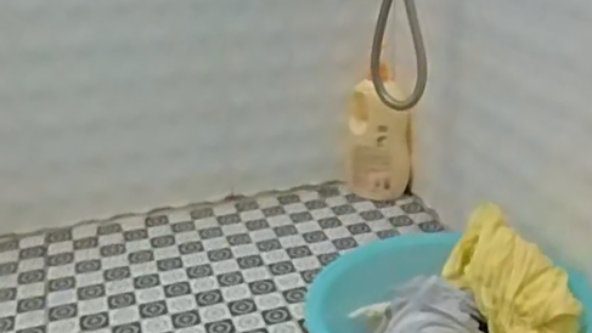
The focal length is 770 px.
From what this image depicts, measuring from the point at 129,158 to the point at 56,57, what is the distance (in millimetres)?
182

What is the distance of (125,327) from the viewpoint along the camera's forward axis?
1021mm

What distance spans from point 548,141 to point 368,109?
0.385 meters

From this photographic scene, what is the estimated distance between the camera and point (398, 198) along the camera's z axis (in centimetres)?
125.1

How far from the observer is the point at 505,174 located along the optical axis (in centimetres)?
96.4

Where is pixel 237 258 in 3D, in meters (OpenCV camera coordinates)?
(-0.084, 0.134, 1.154)

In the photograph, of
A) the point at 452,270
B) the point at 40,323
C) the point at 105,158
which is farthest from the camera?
the point at 105,158

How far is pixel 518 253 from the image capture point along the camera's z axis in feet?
2.742

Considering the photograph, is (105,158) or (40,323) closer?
(40,323)

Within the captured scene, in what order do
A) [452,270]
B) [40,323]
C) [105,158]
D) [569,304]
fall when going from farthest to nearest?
[105,158] > [40,323] > [452,270] > [569,304]

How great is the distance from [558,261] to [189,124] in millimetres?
583

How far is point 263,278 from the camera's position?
110.0cm

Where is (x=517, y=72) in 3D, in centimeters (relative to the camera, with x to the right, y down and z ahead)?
(26.6, -11.3, 90.4)

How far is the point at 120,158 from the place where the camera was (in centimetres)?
118.8

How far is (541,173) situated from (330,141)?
18.96 inches

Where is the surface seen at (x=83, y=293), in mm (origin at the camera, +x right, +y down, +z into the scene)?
(-285, 171, 1090)

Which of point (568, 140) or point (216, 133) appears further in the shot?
point (216, 133)

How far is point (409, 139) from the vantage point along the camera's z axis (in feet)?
4.073

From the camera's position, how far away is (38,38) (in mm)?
1086

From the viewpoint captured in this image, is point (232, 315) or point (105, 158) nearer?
point (232, 315)

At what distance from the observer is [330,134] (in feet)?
4.268

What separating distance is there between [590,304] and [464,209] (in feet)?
0.903

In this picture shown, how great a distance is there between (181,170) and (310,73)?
25.0 centimetres
